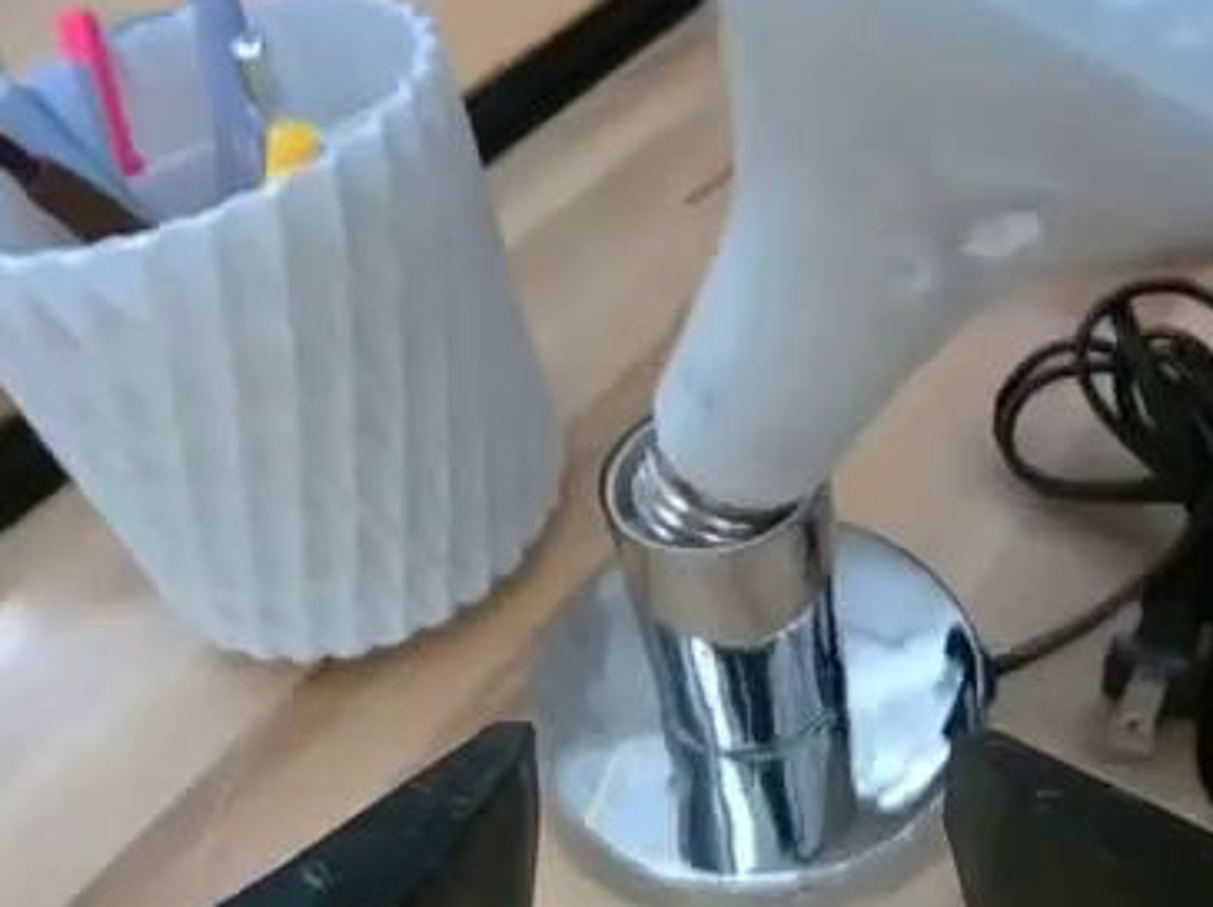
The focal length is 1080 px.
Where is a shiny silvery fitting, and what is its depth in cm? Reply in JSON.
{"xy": [756, 682], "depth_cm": 20.2}
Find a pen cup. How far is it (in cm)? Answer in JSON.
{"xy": [260, 360], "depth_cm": 20.6}
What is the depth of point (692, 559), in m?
0.183
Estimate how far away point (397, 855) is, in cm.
7.6
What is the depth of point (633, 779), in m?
0.223
